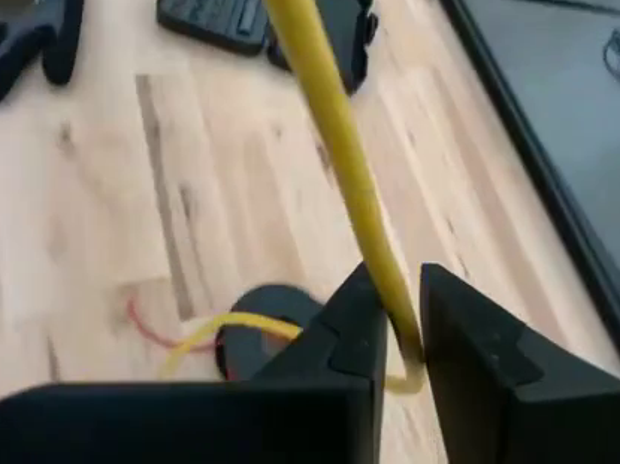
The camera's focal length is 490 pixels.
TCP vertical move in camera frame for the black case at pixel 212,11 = up
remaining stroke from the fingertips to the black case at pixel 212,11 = 34 cm
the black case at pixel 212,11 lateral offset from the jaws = 14 cm left
